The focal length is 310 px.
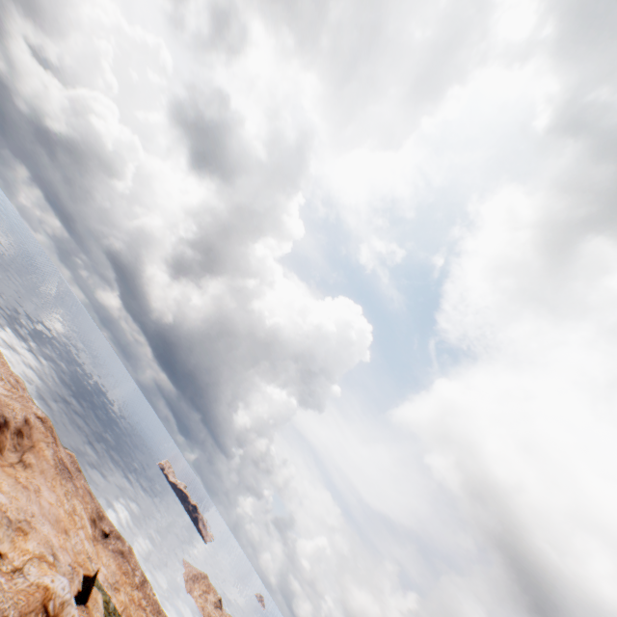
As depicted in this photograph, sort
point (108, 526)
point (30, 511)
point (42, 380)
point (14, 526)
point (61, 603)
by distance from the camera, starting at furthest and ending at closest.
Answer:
point (42, 380) > point (108, 526) > point (30, 511) > point (14, 526) > point (61, 603)

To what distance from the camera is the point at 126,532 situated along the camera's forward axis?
69.1 m

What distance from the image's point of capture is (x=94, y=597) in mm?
28641

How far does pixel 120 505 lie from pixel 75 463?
2043 inches

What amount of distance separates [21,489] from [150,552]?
71.8 meters

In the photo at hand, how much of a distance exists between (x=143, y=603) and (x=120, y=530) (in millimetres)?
36387

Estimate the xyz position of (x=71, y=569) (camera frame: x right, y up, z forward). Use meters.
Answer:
(-18.59, -20.49, 24.23)

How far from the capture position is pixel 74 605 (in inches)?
771

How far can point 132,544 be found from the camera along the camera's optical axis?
68.2 metres

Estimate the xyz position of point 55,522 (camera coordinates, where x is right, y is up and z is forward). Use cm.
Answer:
(-2074, -1750, 2528)

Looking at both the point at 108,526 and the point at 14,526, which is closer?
the point at 14,526

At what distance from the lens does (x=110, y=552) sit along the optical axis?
3678 centimetres

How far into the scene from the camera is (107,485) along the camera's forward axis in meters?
75.2

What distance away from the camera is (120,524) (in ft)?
223

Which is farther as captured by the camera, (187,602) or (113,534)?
(187,602)

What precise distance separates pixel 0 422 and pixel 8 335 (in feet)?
229

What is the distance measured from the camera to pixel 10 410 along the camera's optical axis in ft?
80.0

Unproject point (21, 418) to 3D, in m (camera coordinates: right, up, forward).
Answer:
(-24.11, -9.28, 25.94)

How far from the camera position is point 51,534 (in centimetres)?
2386

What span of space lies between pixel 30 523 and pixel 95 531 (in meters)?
17.9

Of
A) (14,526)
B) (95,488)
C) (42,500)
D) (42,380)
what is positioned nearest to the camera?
(14,526)

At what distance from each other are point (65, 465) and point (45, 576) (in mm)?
14978

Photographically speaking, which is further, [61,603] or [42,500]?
[42,500]
